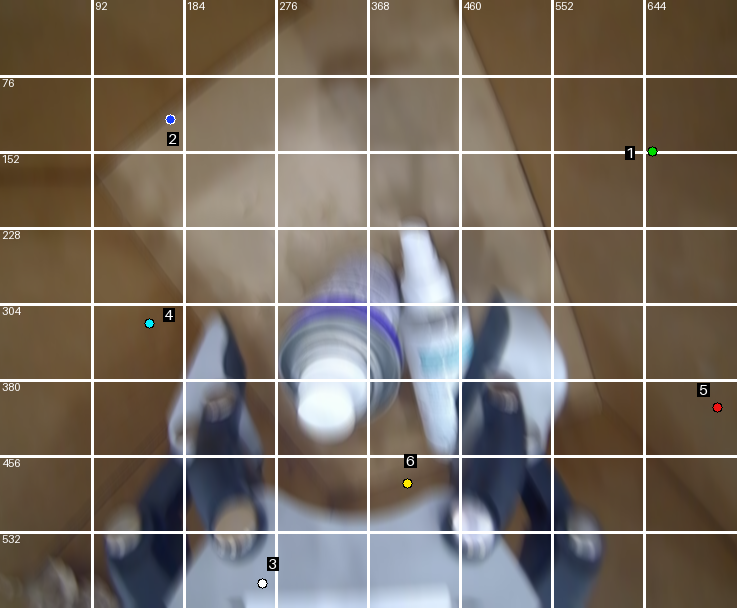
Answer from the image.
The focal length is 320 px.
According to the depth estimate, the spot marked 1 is 7.7 cm from the camera.
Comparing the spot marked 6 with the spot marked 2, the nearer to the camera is the spot marked 2.
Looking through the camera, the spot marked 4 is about 18.4 cm away.
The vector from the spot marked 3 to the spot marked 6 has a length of 21.2 cm.
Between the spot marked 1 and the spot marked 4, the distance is 23.4 cm.
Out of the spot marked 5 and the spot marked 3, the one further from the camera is the spot marked 5.
